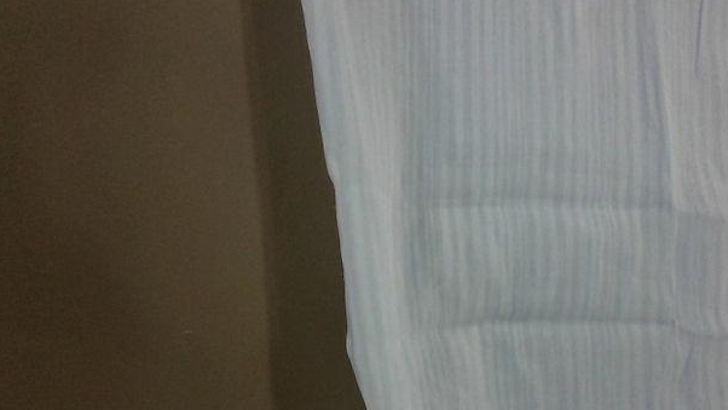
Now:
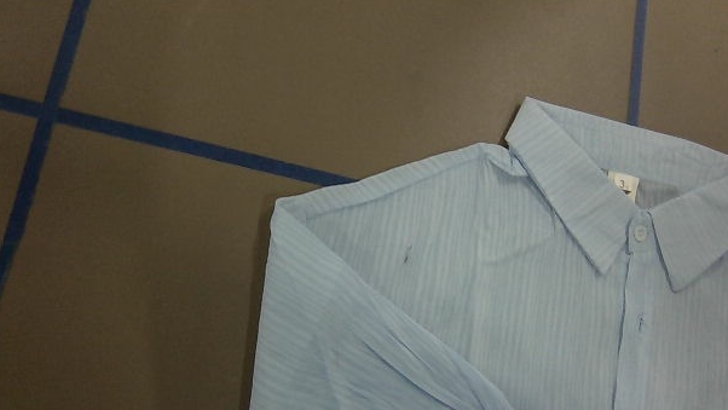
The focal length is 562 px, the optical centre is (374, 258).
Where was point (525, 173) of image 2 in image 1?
out of view
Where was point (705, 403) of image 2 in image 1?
out of view
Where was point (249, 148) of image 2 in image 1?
out of view
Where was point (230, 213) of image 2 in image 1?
out of view
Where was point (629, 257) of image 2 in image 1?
out of view
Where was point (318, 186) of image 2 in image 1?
out of view
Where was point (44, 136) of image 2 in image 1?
out of view
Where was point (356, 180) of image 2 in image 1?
out of view
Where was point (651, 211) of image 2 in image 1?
out of view
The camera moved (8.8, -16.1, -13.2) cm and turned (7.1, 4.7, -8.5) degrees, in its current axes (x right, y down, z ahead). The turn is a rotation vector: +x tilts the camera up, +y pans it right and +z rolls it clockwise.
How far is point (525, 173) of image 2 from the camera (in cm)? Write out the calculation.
In image 1: out of view, so can't triangulate
Depth by eye ~ 40.6 cm
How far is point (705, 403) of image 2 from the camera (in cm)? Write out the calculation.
In image 1: out of view, so can't triangulate
Depth by eye ~ 41.5 cm
